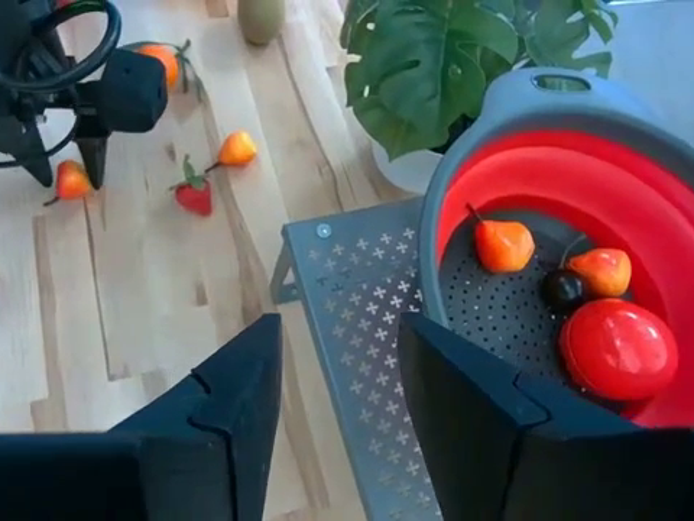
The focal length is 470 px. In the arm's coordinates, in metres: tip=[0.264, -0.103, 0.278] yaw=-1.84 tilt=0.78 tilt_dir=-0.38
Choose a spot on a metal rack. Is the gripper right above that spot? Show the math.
Metal rack: pixel (352, 304)
Where the gripper would land: (279, 429)
Gap right in the picture: about 0.033 m
Gap up in the picture: about 0.060 m
Picture right, in the arm's axes = (cos(yaw), sin(yaw)) = (cos(-1.84), sin(-1.84)) = (-0.266, -0.964)
Picture up, in the arm's axes = (-sin(yaw), cos(yaw)) = (0.964, -0.266)
Move = gap right * picture right + gap up * picture up = 0.033 * (-0.266, -0.964) + 0.060 * (0.964, -0.266) = (0.049, -0.048) m
Goal = tip + move = (0.264, -0.103) + (0.049, -0.048) = (0.313, -0.151) m
Length of the move = sqrt(0.049^2 + (-0.048)^2) = 0.069 m
Lined up (within 0.02 m)? 0.069 >= 0.02, so no
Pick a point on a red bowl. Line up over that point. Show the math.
Red bowl: pixel (684, 188)
Where the gripper would land: (279, 429)
Gap right in the picture: about 0.211 m
Gap up in the picture: about 0.113 m
Picture right, in the arm's axes = (cos(yaw), sin(yaw)) = (cos(-1.84), sin(-1.84)) = (-0.266, -0.964)
Picture up, in the arm's axes = (-sin(yaw), cos(yaw)) = (0.964, -0.266)
Move = gap right * picture right + gap up * picture up = 0.211 * (-0.266, -0.964) + 0.113 * (0.964, -0.266) = (0.053, -0.233) m
Goal = tip + move = (0.264, -0.103) + (0.053, -0.233) = (0.317, -0.336) m
Length of the move = sqrt(0.053^2 + (-0.233)^2) = 0.239 m
Already lined up (within 0.02 m)? 0.239 >= 0.02, so no
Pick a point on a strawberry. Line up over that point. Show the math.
Strawberry: pixel (193, 196)
Where the gripper would land: (279, 429)
Gap right in the picture: about -0.082 m
Gap up in the picture: about 0.190 m
Picture right, in the arm's axes = (cos(yaw), sin(yaw)) = (cos(-1.84), sin(-1.84)) = (-0.266, -0.964)
Picture up, in the arm's axes = (-sin(yaw), cos(yaw)) = (0.964, -0.266)
Move = gap right * picture right + gap up * picture up = -0.082 * (-0.266, -0.964) + 0.190 * (0.964, -0.266) = (0.205, 0.029) m
Goal = tip + move = (0.264, -0.103) + (0.205, 0.029) = (0.469, -0.074) m
Length of the move = sqrt(0.205^2 + 0.029^2) = 0.207 m
Already lined up (within 0.02 m)? 0.207 >= 0.02, so no
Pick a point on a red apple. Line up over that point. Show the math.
Red apple: pixel (619, 348)
Where the gripper would land: (279, 429)
Gap right in the picture: about 0.166 m
Gap up in the picture: about 0.028 m
Picture right, in the arm's axes = (cos(yaw), sin(yaw)) = (cos(-1.84), sin(-1.84)) = (-0.266, -0.964)
Picture up, in the arm's axes = (-sin(yaw), cos(yaw)) = (0.964, -0.266)
Move = gap right * picture right + gap up * picture up = 0.166 * (-0.266, -0.964) + 0.028 * (0.964, -0.266) = (-0.017, -0.167) m
Goal = tip + move = (0.264, -0.103) + (-0.017, -0.167) = (0.247, -0.270) m
Length of the move = sqrt((-0.017)^2 + (-0.167)^2) = 0.168 m
Already lined up (within 0.02 m)? 0.168 >= 0.02, so no
